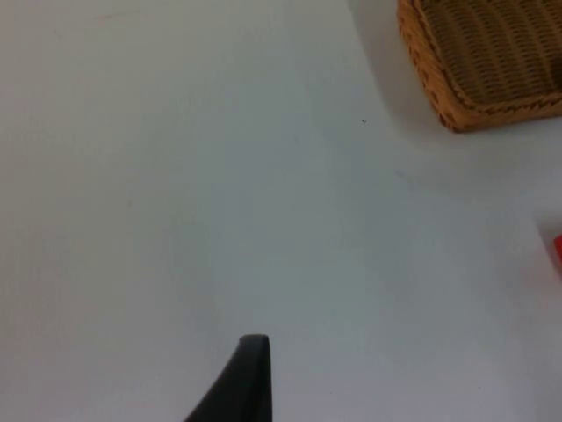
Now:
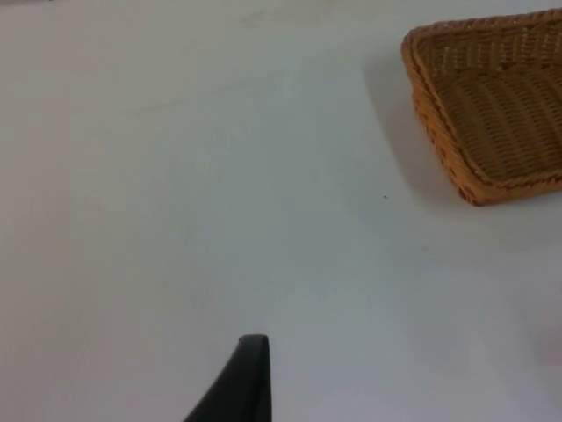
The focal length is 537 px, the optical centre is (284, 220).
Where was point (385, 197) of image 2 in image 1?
[363, 121]
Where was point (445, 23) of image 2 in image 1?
out of view
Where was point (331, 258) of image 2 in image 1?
[306, 184]
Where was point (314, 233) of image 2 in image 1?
[289, 157]
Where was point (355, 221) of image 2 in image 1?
[331, 146]
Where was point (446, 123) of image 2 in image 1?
[431, 42]
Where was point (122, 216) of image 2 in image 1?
[85, 133]
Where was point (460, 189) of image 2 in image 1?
[441, 115]
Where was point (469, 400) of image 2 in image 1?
[438, 324]
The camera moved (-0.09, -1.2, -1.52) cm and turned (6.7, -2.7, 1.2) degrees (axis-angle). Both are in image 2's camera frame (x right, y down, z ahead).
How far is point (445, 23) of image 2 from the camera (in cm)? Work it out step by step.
In image 1: out of view, so can't triangulate
Depth ≈ 52.1 cm
